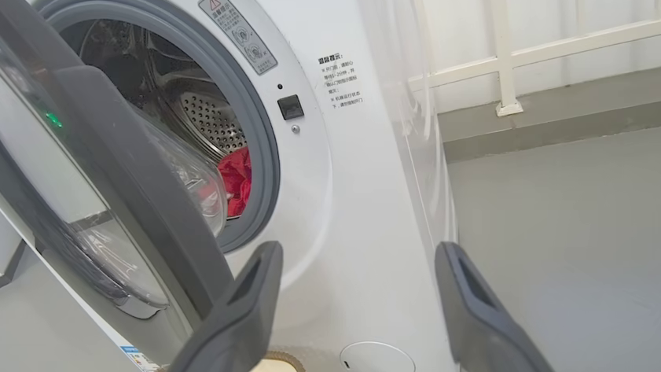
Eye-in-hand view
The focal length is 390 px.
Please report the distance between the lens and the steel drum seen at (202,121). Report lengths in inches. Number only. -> 29.3
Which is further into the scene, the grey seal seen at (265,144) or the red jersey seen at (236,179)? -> red jersey
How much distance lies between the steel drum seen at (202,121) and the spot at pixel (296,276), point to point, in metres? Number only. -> 0.418
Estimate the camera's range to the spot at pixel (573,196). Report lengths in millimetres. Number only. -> 801
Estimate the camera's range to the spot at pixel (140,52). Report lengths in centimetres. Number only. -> 66.8
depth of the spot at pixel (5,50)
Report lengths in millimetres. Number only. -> 187
